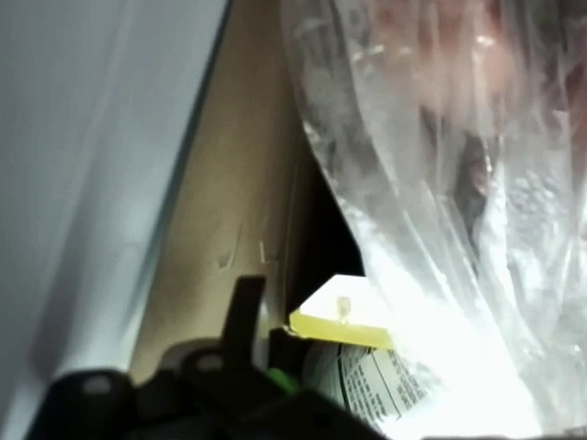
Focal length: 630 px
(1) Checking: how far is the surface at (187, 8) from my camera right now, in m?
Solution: about 0.103m
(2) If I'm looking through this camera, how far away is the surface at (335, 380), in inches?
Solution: about 10.7in
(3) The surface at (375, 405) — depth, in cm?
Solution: about 24.3cm
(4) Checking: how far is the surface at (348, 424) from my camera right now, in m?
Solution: about 0.091m
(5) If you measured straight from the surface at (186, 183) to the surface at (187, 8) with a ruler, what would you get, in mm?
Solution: about 36mm
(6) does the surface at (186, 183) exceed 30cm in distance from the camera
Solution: no
